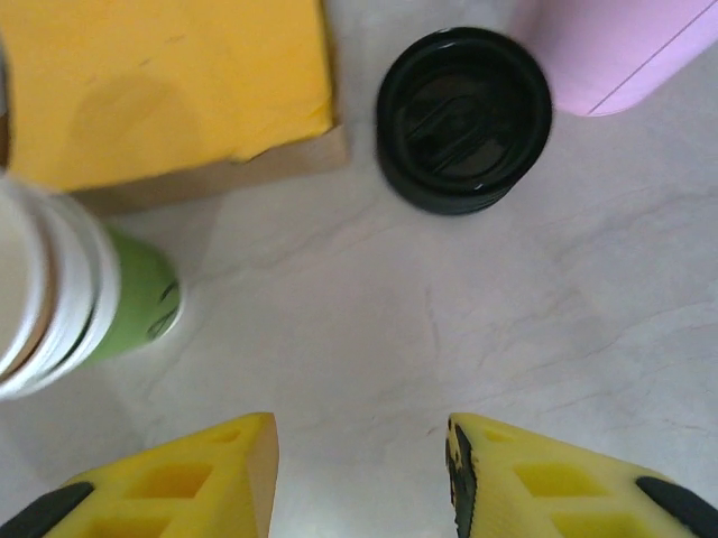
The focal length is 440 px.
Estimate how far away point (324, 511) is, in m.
0.272
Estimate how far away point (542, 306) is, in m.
0.273
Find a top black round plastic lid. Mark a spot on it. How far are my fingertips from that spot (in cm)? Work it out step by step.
Where the fingertips would meet: pixel (360, 436), depth ≈ 9.3 cm
Top black round plastic lid: pixel (465, 112), depth ≈ 24.5 cm
Ahead = object depth - fingertip depth = 24.5 - 9.3 = 15.2 cm
Right of the fingertips ≈ 6.1 cm
Down from the fingertips ≈ -12.3 cm
Straight-line distance = sqrt(ahead^2 + right^2 + down^2) = sqrt(15.2^2 + 6.1^2 + (-12.3)^2) = 20.5 cm
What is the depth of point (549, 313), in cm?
27.3
